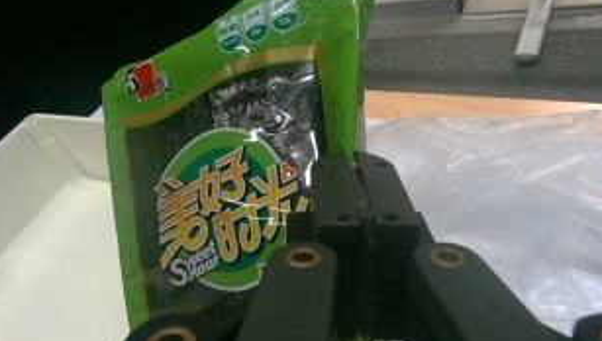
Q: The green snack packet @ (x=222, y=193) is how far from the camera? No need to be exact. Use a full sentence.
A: Looking through the camera, the green snack packet @ (x=222, y=193) is about 5 inches away.
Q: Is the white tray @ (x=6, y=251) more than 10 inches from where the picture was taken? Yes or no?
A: Yes
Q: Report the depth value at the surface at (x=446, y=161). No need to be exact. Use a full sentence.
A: In this image, the depth of the surface at (x=446, y=161) is roughly 10 inches.
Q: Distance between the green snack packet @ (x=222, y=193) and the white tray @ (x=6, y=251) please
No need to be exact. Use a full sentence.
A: The straight-line distance between the green snack packet @ (x=222, y=193) and the white tray @ (x=6, y=251) is 16 inches.
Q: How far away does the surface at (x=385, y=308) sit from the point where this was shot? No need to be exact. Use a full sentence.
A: The range from the camera to the surface at (x=385, y=308) is 3 inches.
